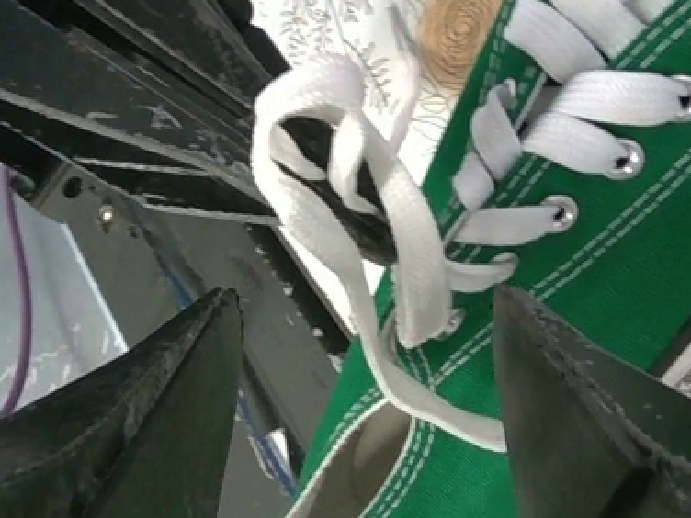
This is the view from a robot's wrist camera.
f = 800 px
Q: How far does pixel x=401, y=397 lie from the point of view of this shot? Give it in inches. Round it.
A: 7 in.
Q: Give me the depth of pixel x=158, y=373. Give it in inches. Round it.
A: 4 in.
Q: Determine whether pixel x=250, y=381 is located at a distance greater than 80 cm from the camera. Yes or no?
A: No.
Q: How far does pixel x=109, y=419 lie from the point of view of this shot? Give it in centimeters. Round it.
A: 9 cm.
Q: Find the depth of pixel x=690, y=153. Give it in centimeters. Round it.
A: 16 cm.
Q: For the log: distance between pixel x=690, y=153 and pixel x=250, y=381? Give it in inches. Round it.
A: 9 in.
